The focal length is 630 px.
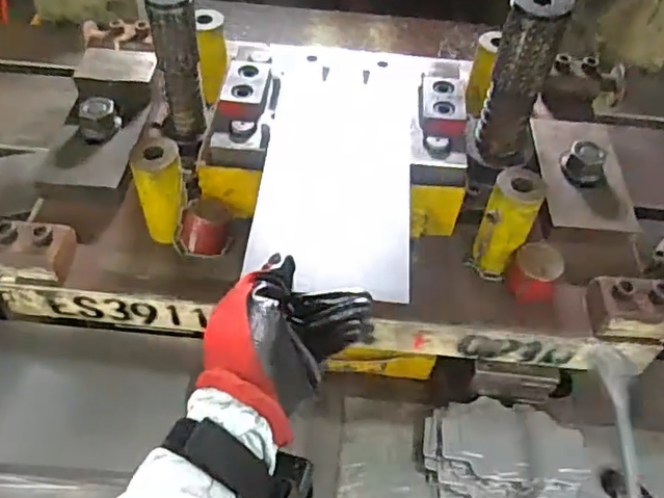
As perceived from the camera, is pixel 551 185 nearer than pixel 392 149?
No

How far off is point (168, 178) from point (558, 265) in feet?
1.104

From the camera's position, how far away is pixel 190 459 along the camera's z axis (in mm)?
337

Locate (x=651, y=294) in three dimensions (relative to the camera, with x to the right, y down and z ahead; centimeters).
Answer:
(25.9, 3.7, 51.7)

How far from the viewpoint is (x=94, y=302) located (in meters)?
0.549

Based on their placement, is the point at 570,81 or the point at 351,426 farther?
the point at 570,81

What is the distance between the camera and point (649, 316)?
0.521 m

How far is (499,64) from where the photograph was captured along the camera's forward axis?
53.2cm

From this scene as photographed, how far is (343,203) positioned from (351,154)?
5.8cm

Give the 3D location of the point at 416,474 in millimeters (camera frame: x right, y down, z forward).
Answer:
(76, 205, 580)

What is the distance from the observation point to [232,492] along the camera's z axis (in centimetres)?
34.7

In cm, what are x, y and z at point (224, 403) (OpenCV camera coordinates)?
(-6.0, 8.7, 35.3)

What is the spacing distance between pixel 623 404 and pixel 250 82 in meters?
0.403

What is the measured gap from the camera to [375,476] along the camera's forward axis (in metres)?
0.582

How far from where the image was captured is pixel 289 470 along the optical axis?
380 mm

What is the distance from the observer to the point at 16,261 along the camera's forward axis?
1.714 ft

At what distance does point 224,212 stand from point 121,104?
0.203m

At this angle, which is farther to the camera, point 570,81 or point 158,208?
point 570,81

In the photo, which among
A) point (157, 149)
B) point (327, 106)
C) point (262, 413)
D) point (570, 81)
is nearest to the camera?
point (262, 413)

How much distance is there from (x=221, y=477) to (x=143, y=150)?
0.280 m

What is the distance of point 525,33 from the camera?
49.6 cm

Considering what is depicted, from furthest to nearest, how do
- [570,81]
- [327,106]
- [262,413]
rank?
[570,81]
[327,106]
[262,413]

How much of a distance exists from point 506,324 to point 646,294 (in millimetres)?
113
